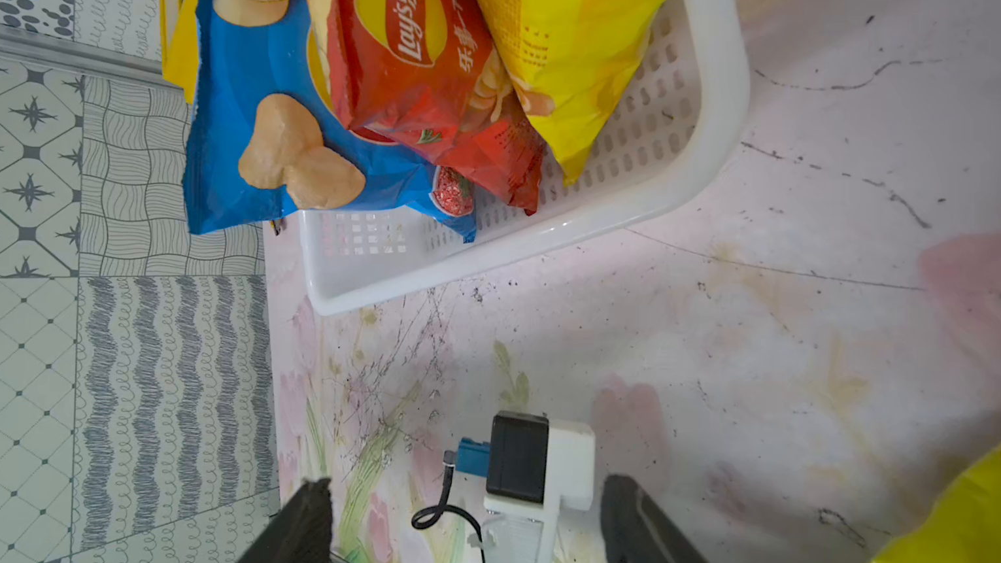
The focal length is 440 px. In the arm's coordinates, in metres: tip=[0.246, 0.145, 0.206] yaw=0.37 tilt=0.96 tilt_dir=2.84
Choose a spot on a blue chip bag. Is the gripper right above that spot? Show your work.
Blue chip bag: pixel (256, 60)
Going straight down, the gripper lands at: (749, 381)
Gap right in the picture: about -0.160 m
Gap up in the picture: about 0.151 m
Picture right, in the arm's axes = (cos(yaw), sin(yaw)) = (cos(0.37), sin(0.37)) = (0.932, 0.362)
Picture up, in the arm's axes = (-sin(yaw), cos(yaw)) = (-0.362, 0.932)
Move = gap right * picture right + gap up * picture up = -0.160 * (0.932, 0.362) + 0.151 * (-0.362, 0.932) = (-0.204, 0.083) m
Goal = tip + move = (0.246, 0.145) + (-0.204, 0.083) = (0.042, 0.228) m
Length of the move = sqrt((-0.204)^2 + 0.083^2) = 0.220 m
Lined up (within 0.02 m)? 0.220 >= 0.02, so no
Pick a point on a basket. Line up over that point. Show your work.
Basket: pixel (374, 256)
Going straight down, the gripper lands at: (749, 381)
Gap right in the picture: about -0.285 m
Gap up in the picture: about 0.070 m
Picture right, in the arm's axes = (cos(yaw), sin(yaw)) = (cos(0.37), sin(0.37)) = (0.932, 0.362)
Picture up, in the arm's axes = (-sin(yaw), cos(yaw)) = (-0.362, 0.932)
Move = gap right * picture right + gap up * picture up = -0.285 * (0.932, 0.362) + 0.070 * (-0.362, 0.932) = (-0.291, -0.038) m
Goal = tip + move = (0.246, 0.145) + (-0.291, -0.038) = (-0.045, 0.107) m
Length of the move = sqrt((-0.291)^2 + (-0.038)^2) = 0.293 m
Already lined up (within 0.02 m)? 0.293 >= 0.02, so no
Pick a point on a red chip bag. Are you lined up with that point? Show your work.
Red chip bag: pixel (418, 76)
Going straight down, the gripper lands at: (749, 381)
Gap right in the picture: about -0.056 m
Gap up in the picture: about 0.116 m
Picture right, in the arm's axes = (cos(yaw), sin(yaw)) = (cos(0.37), sin(0.37)) = (0.932, 0.362)
Picture up, in the arm's axes = (-sin(yaw), cos(yaw)) = (-0.362, 0.932)
Move = gap right * picture right + gap up * picture up = -0.056 * (0.932, 0.362) + 0.116 * (-0.362, 0.932) = (-0.094, 0.088) m
Goal = tip + move = (0.246, 0.145) + (-0.094, 0.088) = (0.152, 0.233) m
Length of the move = sqrt((-0.094)^2 + 0.088^2) = 0.129 m
Lined up (within 0.02 m)? 0.129 >= 0.02, so no
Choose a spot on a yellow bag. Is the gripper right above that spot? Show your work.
Yellow bag: pixel (575, 22)
Going straight down, the gripper lands at: (749, 381)
Gap right in the picture: about -0.016 m
Gap up in the picture: about 0.135 m
Picture right, in the arm's axes = (cos(yaw), sin(yaw)) = (cos(0.37), sin(0.37)) = (0.932, 0.362)
Picture up, in the arm's axes = (-sin(yaw), cos(yaw)) = (-0.362, 0.932)
Move = gap right * picture right + gap up * picture up = -0.016 * (0.932, 0.362) + 0.135 * (-0.362, 0.932) = (-0.064, 0.120) m
Goal = tip + move = (0.246, 0.145) + (-0.064, 0.120) = (0.182, 0.265) m
Length of the move = sqrt((-0.064)^2 + 0.120^2) = 0.136 m
Lined up (within 0.02 m)? 0.136 >= 0.02, so no
